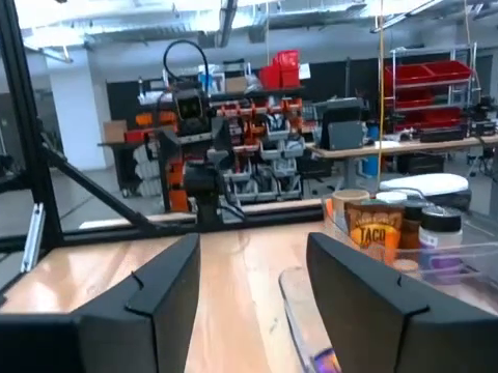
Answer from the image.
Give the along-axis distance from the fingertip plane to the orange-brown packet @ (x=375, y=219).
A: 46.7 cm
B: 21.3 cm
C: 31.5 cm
C
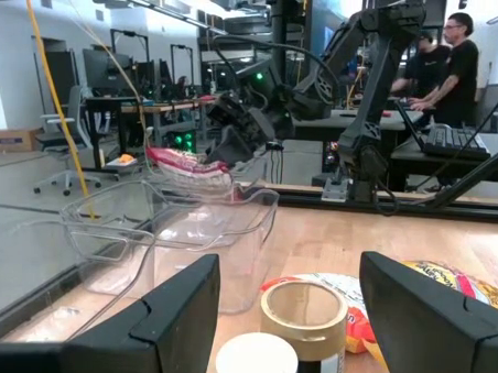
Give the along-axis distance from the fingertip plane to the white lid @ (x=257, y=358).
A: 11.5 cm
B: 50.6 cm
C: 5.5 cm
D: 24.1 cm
C
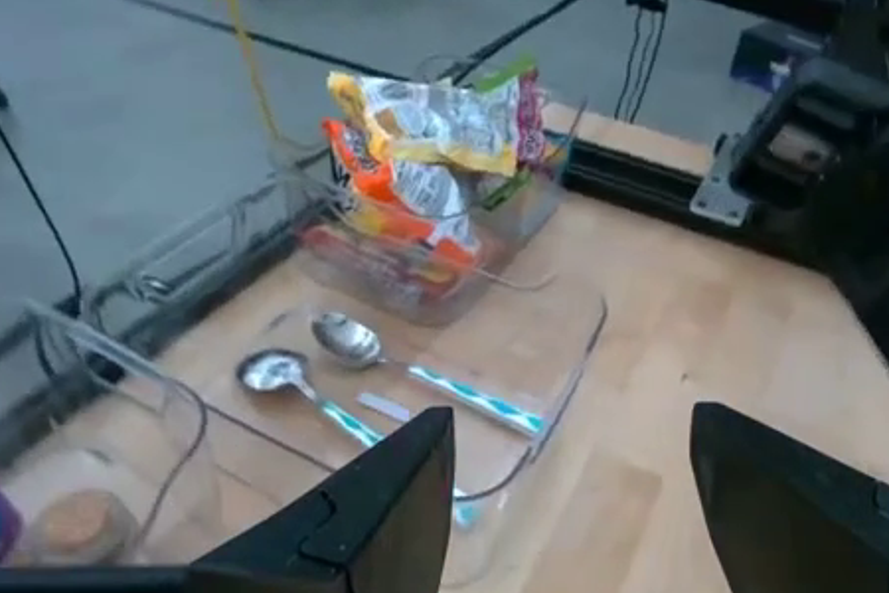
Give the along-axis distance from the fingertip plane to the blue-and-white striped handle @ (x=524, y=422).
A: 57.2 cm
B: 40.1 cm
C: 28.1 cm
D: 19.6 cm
C
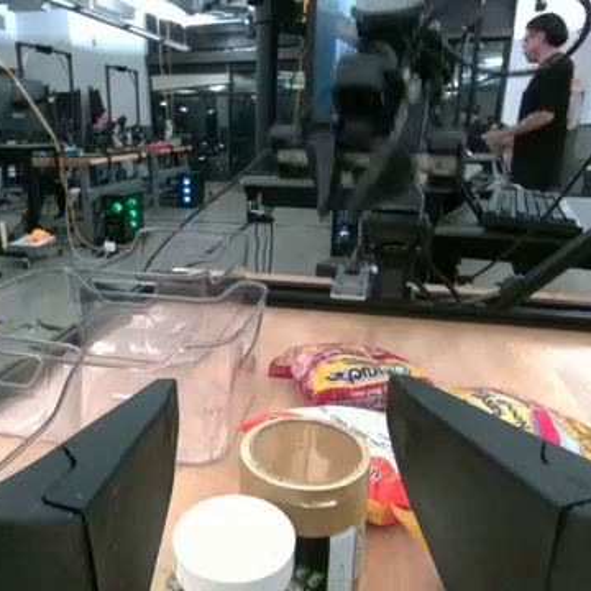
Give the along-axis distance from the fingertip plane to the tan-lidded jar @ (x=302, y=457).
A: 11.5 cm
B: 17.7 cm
A
